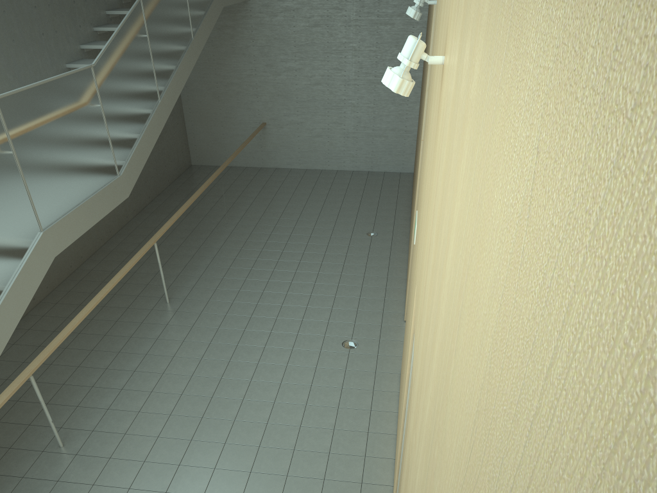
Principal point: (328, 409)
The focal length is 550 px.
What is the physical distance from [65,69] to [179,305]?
3.53m

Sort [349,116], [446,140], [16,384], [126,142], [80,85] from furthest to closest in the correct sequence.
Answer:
1. [349,116]
2. [126,142]
3. [80,85]
4. [16,384]
5. [446,140]

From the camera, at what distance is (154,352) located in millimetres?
6163

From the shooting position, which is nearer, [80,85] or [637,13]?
[637,13]

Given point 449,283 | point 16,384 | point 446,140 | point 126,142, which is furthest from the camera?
point 126,142

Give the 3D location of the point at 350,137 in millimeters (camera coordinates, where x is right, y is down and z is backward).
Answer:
(441, -5413, -10850)

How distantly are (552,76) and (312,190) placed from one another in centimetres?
1072

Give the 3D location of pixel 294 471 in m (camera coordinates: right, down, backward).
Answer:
(-0.30, 0.54, -4.74)

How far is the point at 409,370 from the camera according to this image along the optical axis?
3.42 meters

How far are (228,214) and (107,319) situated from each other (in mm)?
3654

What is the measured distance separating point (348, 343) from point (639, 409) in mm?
6133

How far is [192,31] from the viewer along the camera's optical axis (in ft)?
24.1

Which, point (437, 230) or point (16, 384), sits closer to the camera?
point (437, 230)

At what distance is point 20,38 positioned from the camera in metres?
6.34

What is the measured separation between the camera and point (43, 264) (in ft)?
15.4

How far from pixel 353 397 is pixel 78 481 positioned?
2.65 m

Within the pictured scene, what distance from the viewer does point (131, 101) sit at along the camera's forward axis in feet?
19.5

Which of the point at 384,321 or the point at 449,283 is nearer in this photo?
the point at 449,283

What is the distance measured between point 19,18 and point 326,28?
5455 mm

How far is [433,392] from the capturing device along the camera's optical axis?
1.16 metres

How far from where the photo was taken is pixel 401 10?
944cm

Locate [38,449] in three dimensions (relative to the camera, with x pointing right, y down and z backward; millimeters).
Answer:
(-2640, 364, -4967)

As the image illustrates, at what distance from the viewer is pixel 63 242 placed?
194 inches
